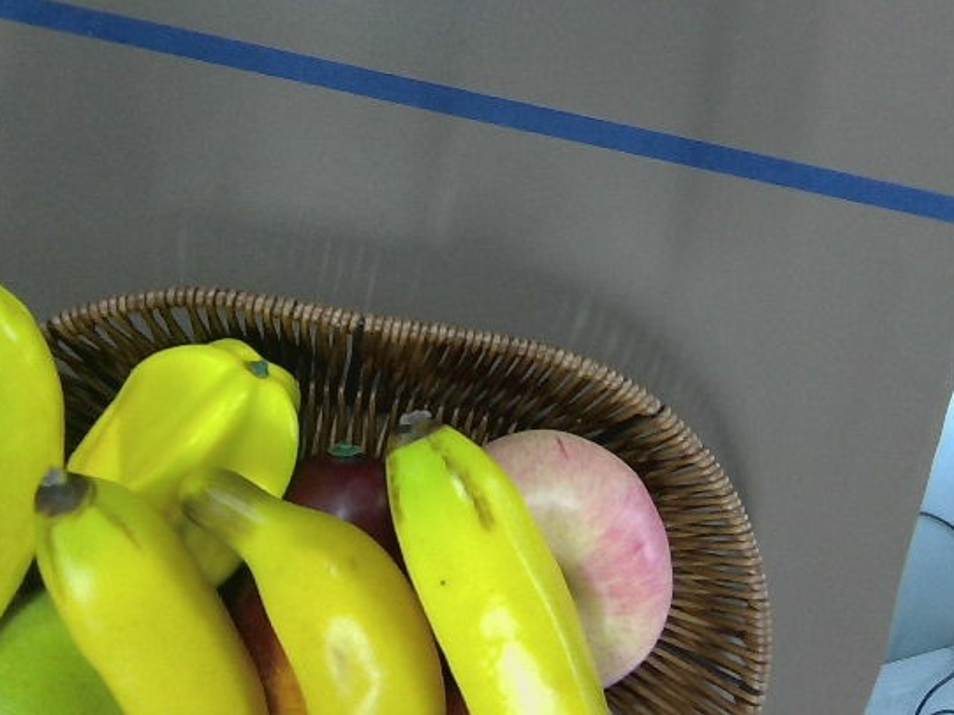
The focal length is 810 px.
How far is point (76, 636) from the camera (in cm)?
21.3
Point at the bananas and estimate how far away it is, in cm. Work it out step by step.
Location: (477, 576)
Opposite edges: (421, 601), (548, 546)
Size in the image = sqrt((548 - 421)^2 + (601 - 546)^2) = 138 px
Physical size ≈ 3.8 cm
Distance = focal length * physical size / size in the image = 810 * 3.8 / 138 = 22.3 cm
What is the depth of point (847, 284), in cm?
31.9
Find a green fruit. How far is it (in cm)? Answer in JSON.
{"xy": [29, 671], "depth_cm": 24.5}
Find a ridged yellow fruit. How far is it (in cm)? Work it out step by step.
Location: (198, 407)
Opposite edges: (122, 391), (293, 465)
Size in the image = sqrt((293 - 122)^2 + (465 - 391)^2) = 186 px
Physical size ≈ 5.9 cm
Distance = focal length * physical size / size in the image = 810 * 5.9 / 186 = 25.7 cm
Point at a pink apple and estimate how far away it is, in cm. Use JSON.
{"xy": [609, 546], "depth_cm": 24.2}
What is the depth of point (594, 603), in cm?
24.3
